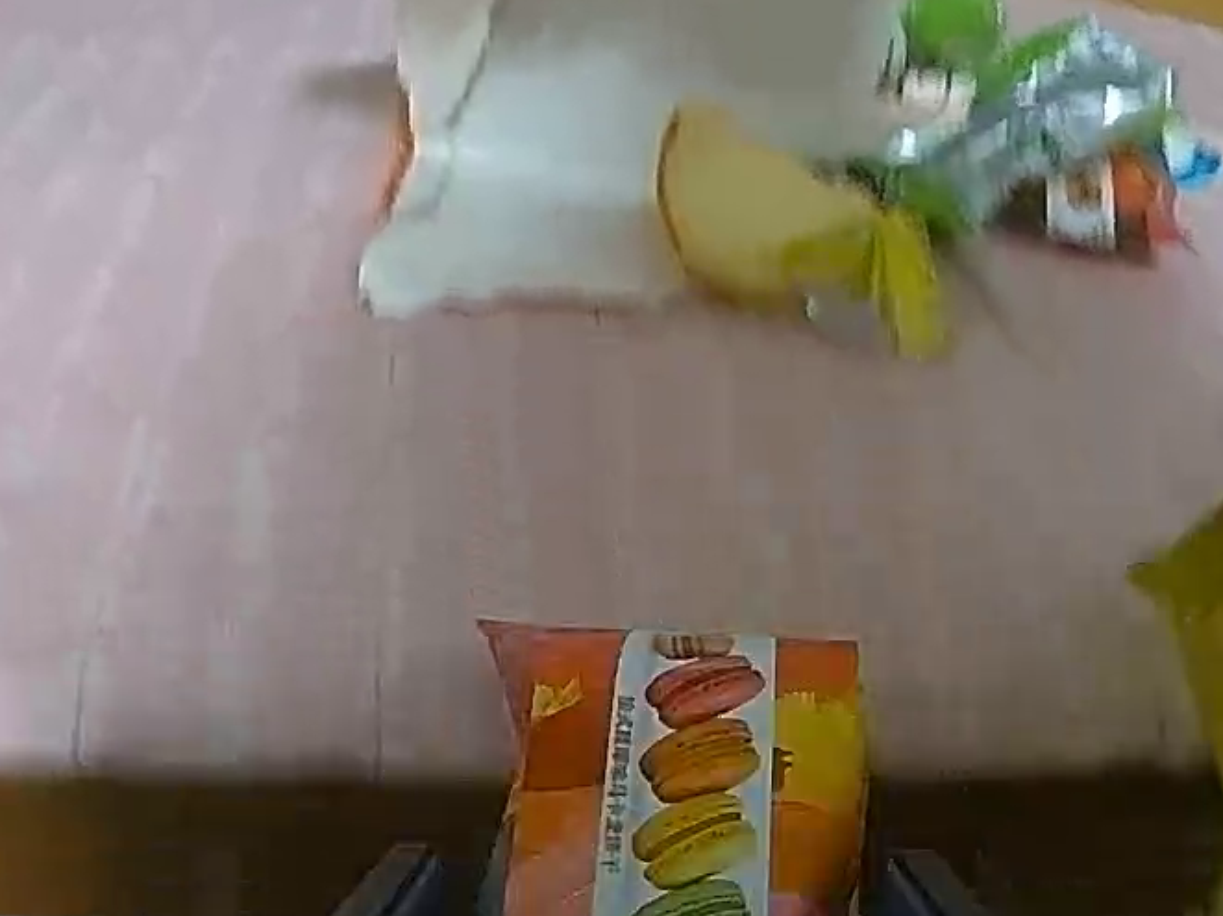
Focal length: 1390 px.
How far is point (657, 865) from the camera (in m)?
0.134
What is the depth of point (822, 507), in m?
0.254
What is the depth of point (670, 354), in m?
0.290
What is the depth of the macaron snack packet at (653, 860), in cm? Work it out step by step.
True span ~ 3.5 cm
Endpoints: (501, 861), (857, 859)
Span in pixels = sqrt((857 - 501)**2 + (861 - 859)**2) = 356 px
Distance from the camera = focal length * true span / span in pixels = 1390 * 3.5 / 356 = 13.7 cm
